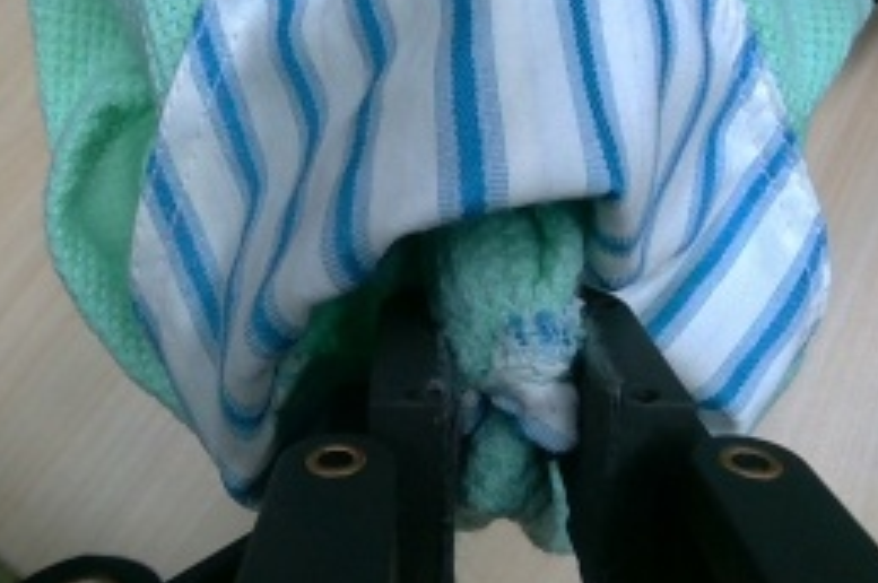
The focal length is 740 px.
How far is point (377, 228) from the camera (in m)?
0.08
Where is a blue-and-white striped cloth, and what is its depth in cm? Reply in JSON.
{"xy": [472, 52], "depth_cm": 7.5}
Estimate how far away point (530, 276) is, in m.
0.09
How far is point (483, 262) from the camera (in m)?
0.09
